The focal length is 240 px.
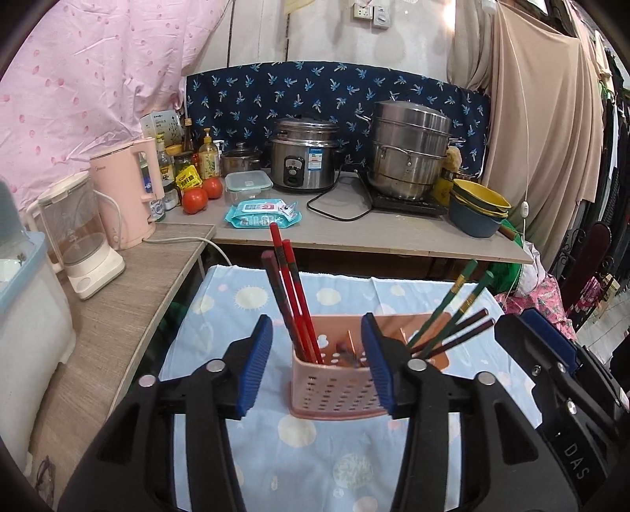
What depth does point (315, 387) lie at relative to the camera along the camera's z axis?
0.712ft

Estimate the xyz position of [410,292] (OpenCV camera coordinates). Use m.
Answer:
(0.206, 0.079, 0.495)

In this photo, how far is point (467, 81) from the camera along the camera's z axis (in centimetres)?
77.6

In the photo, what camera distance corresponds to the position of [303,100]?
0.884 m

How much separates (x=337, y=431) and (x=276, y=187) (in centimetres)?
80.3

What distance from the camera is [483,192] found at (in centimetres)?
76.6

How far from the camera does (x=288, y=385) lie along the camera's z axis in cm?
30.4

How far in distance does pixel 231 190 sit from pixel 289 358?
540 millimetres

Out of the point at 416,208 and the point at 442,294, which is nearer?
the point at 442,294

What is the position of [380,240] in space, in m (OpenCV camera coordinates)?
(0.172, -0.042, 0.626)

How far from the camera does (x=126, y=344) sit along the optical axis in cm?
26.9

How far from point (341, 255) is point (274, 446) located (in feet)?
1.643

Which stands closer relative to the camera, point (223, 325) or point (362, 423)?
point (362, 423)

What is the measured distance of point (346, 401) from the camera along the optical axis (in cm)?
23.8

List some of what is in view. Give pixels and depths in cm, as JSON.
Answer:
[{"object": "perforated pink plastic utensil basket", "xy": [338, 389], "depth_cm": 21.9}]

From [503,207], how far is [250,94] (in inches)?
42.97

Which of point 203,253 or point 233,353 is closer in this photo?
point 233,353

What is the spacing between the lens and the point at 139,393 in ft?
0.182
